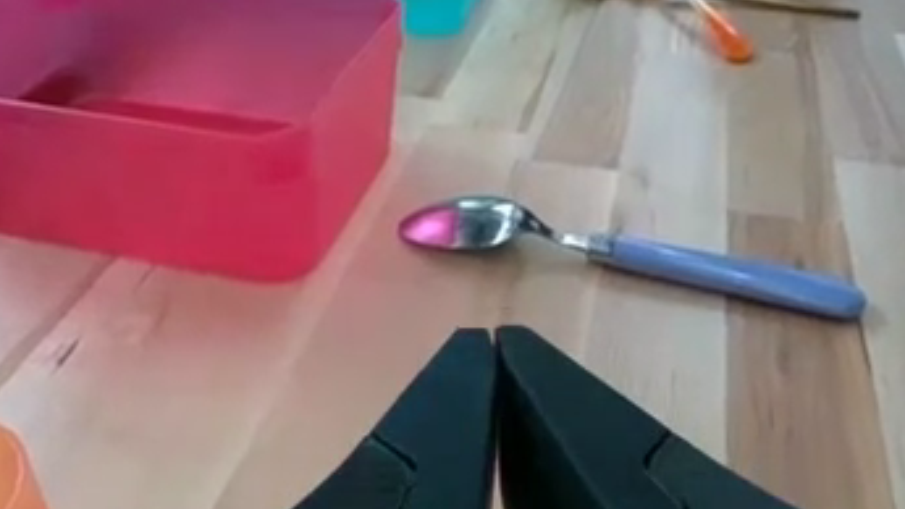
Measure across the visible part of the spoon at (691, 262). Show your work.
True size ≈ 16.1 cm
Edge pixels: (412, 213), (862, 292)
Size in the image = √((862 - 412)² + (292 - 213)²) = 457 px
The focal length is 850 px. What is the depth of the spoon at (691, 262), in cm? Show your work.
Distance from the camera = focal length × true size / size in the image = 850 × 16.1 / 457 = 29.9 cm
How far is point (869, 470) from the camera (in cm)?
23.7
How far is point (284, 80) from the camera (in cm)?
38.9
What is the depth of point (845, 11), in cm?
48.5
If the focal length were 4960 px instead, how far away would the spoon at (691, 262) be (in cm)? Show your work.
Distance from the camera = focal length × true size / size in the image = 4960 × 16.1 / 457 = 174.7 cm
